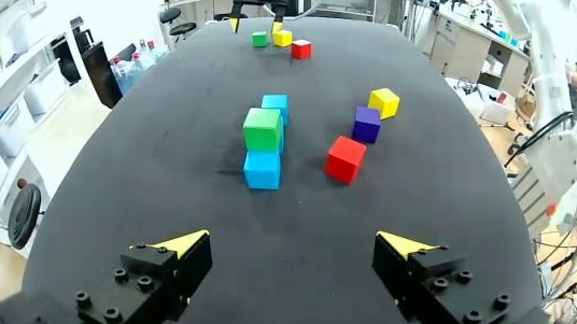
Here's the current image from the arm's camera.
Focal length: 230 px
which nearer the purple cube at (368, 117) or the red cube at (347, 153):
red cube
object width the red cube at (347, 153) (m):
0.031
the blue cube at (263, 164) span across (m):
0.033
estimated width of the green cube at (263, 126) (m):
0.034
